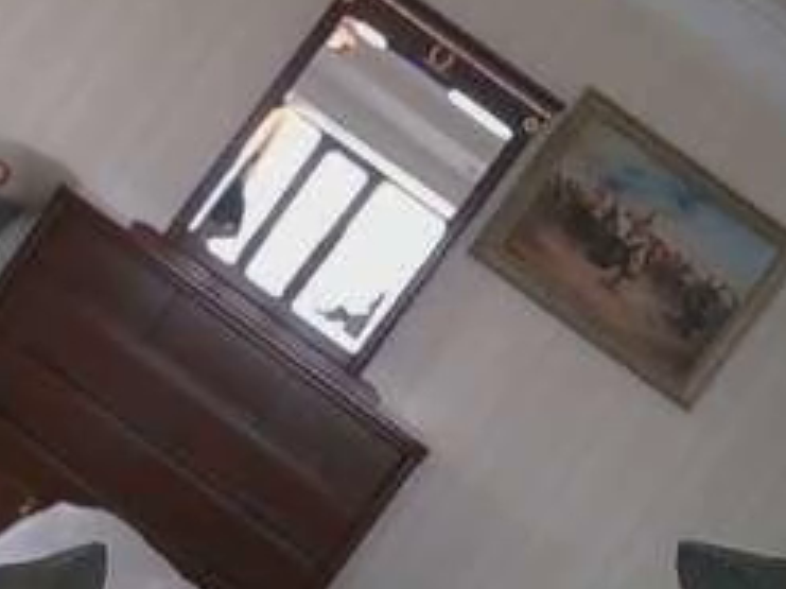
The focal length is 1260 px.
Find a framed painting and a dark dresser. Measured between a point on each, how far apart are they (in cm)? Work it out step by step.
Framed painting: pixel (622, 234), depth ≈ 359.8 cm
Dark dresser: pixel (106, 377), depth ≈ 314.4 cm
Gap in the image plane ≈ 144.6 cm
Depth gap = 359.8 - 314.4 = 45.4 cm
Straight-line distance = √(gap in the image plane² + depth gap²) = √(144.6² + 45.4²) = 151.6 cm
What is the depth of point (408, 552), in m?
3.602
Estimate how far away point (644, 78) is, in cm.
360.6
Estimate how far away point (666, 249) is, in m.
3.599
